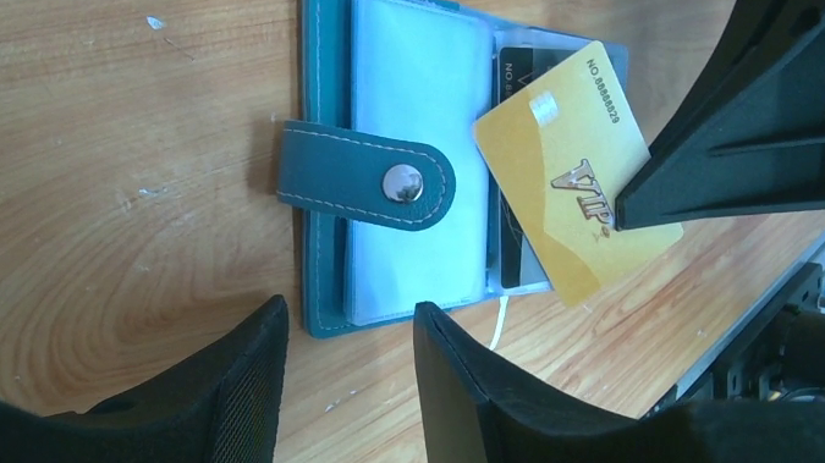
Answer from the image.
Which sideways error, left or right from the camera's view, does the gripper have when the gold card at (564,148) is the reference?
Options: left | right
left

Which border of the frame, left or right, lies nearest the gold card at (564,148)?
Options: left | right
right

